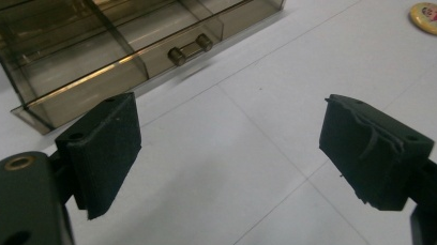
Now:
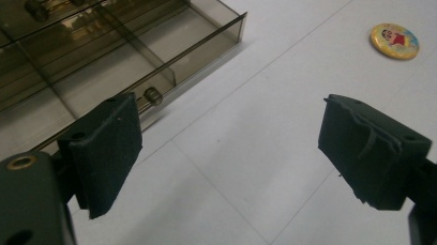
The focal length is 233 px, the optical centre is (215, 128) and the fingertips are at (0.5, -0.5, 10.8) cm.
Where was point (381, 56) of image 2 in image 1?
[420, 31]
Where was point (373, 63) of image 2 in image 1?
[411, 37]
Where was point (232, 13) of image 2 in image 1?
out of view
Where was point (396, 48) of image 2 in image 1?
[436, 24]
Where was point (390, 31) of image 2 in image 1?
[431, 9]
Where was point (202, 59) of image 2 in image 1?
[248, 18]
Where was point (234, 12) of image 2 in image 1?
out of view
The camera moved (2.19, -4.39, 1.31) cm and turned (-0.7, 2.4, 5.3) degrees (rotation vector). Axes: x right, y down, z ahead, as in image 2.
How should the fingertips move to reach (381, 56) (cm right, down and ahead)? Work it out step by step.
Same point in image 1: (420, 31)
Lens distortion: small
Corrected for the turn = (420, 31) rotated by (0.7, -2.4, -5.3) degrees = (395, 13)
Shift in y = 13 - 56 = -43 px
Pixels from centre = 13 - 128 = -115 px
Depth = (focal length * move down - pixels from centre * move ahead) / shift = (233 * (-4.39) - (-115) * 1.31) / (-43) = (-1022.87 - (-150.65)) / (-43) = -872.22 / (-43) = 20.3 cm
Right of the camera ≈ 14.7 cm
Down from the camera ≈ -6.4 cm
From the fingertips = (right, down, depth) - fingertips = (14.7, -6.4, 20.3) - (0.5, -0.5, 10.8) = (14.2, -5.9, 9.5) cm
Between the fingers? no
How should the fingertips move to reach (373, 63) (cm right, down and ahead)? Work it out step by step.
Same point in image 1: (411, 37)
Lens distortion: small
Corrected for the turn = (411, 37) rotated by (0.7, -2.4, -5.3) degrees = (387, 20)
Shift in y = 20 - 63 = -43 px
Pixels from centre = 20 - 128 = -108 px
Depth = (focal length * move down - pixels from centre * move ahead) / shift = (233 * (-4.39) - (-108) * 1.31) / (-43) = (-1022.87 - (-141.48)) / (-43) = -881.39 / (-43) = 20.5 cm
Right of the camera ≈ 14.1 cm
Down from the camera ≈ -5.8 cm
From the fingertips = (right, down, depth) - fingertips = (14.1, -5.8, 20.5) - (0.5, -0.5, 10.8) = (13.6, -5.3, 9.7) cm
Between the fingers? no
